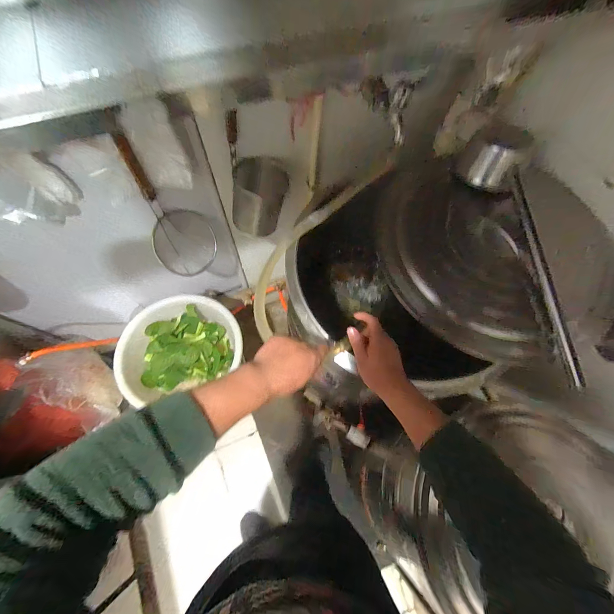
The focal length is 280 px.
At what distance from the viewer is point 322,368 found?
3.996 feet

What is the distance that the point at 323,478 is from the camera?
48.10 inches

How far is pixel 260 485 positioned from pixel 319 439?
0.328 m

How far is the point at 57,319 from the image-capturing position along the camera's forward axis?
0.908 meters

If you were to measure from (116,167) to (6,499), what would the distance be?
586 mm

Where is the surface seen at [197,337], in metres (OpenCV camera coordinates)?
(-0.392, 0.110, 0.999)

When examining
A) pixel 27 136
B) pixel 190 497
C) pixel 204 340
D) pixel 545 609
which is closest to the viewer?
pixel 545 609

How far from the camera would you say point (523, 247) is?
56.0 centimetres

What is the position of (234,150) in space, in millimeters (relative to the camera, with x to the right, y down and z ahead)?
(-165, -358, 640)

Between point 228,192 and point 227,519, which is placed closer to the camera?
point 228,192

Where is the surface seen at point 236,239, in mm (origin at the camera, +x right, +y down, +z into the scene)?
(-256, -245, 1014)

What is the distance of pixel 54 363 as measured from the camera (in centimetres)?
87.9

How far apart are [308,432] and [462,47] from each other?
1347mm

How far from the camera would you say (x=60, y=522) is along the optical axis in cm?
20.7

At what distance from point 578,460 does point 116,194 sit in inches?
49.02

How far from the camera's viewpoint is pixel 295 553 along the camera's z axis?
1139mm

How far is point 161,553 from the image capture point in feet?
3.602

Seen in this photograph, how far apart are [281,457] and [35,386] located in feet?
3.042

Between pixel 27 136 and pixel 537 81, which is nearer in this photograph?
pixel 27 136

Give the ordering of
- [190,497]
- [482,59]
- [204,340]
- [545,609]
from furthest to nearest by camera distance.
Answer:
1. [190,497]
2. [204,340]
3. [482,59]
4. [545,609]

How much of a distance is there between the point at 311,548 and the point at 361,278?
1.110m

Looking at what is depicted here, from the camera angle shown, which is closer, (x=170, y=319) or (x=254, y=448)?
(x=170, y=319)

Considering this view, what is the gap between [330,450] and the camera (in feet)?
4.114
